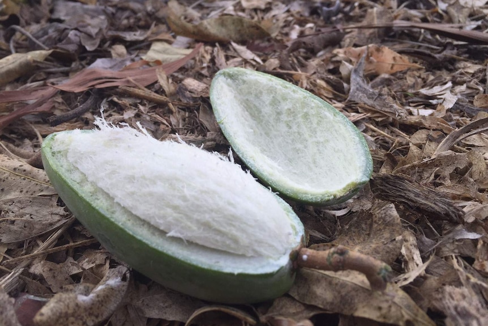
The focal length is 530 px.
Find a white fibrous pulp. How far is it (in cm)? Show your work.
Position in the image: (182, 190)
Endpoints: (58, 135), (295, 241)
Apparent span = √((295 − 58)² + (241 − 135)²) = 260 px
Physical span ≈ 13.2 cm
Depth = focal length × physical span ÷ apparent span = 530 × 13.2 ÷ 260 = 26.9 cm
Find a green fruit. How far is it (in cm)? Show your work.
Position in the image: (175, 213)
Endpoints: (44, 145), (293, 272)
Apparent span = √((293 − 44)² + (272 − 145)²) = 280 px
Physical span ≈ 13.8 cm
Depth = focal length × physical span ÷ apparent span = 530 × 13.8 ÷ 280 = 26.1 cm
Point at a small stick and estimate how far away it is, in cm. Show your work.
Position in the image: (346, 262)
Endpoints: (299, 252), (389, 272)
Apparent span = √((389 − 299)² + (272 − 252)²) = 92 px
Physical span ≈ 4.2 cm
Depth = focal length × physical span ÷ apparent span = 530 × 4.2 ÷ 92 = 24.2 cm
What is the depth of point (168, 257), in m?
0.242
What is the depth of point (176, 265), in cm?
24.2
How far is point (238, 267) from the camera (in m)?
0.244
